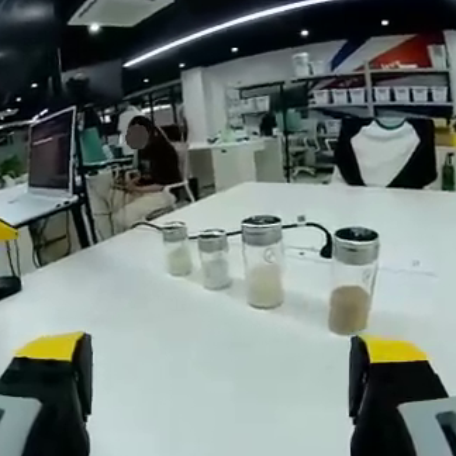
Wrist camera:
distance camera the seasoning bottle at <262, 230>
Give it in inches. Somewhere near 14.7 in.
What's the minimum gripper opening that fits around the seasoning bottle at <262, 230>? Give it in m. Something like 0.051 m.
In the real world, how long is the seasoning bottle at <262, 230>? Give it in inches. 5.1 in.
